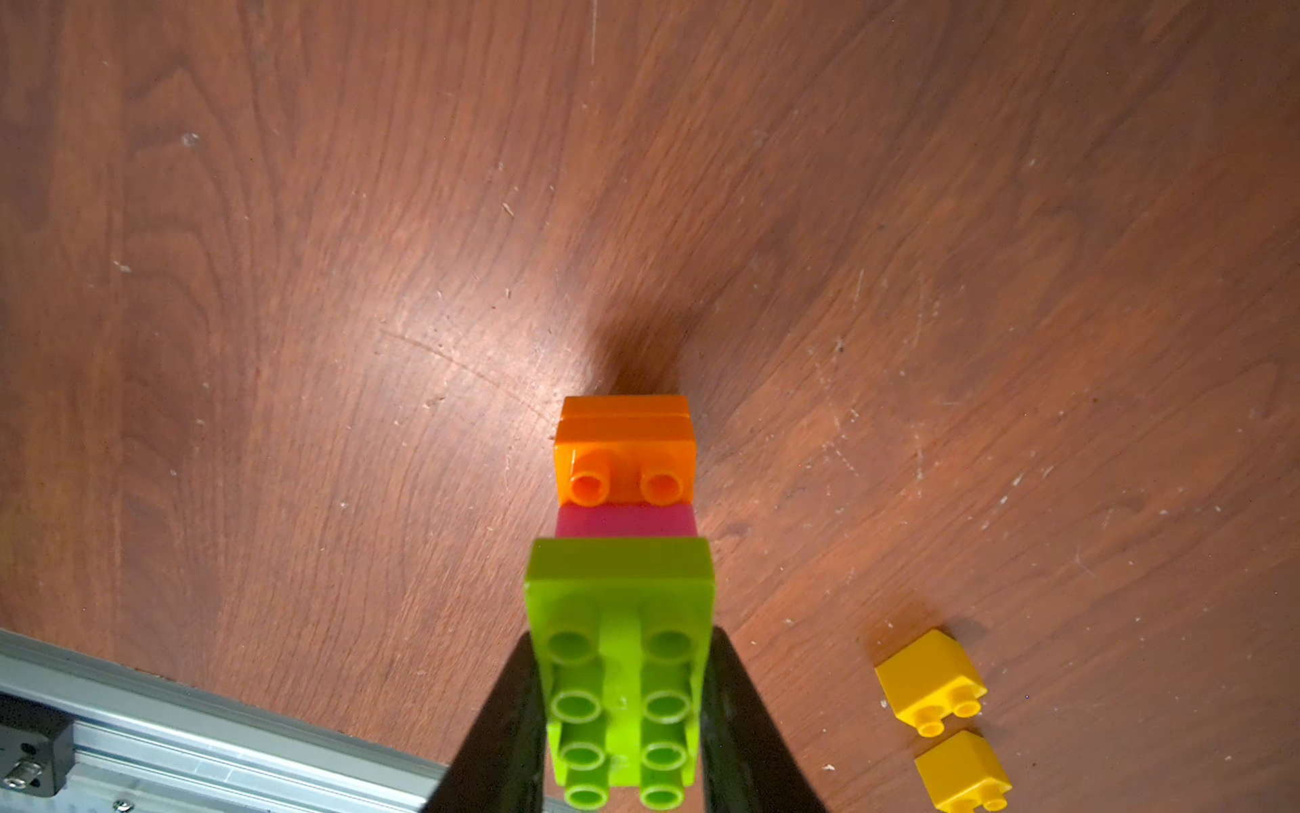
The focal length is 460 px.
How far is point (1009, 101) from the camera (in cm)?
10.4
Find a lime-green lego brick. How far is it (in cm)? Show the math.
Pixel: (616, 597)
Edges: (541, 673), (703, 673)
Span in the image = 703 - 541 = 162 px
Real span: about 2.9 cm
Depth = focal length * real span / span in the image = 460 * 2.9 / 162 = 8.2 cm
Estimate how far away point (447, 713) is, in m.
0.220
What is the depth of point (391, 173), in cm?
11.4
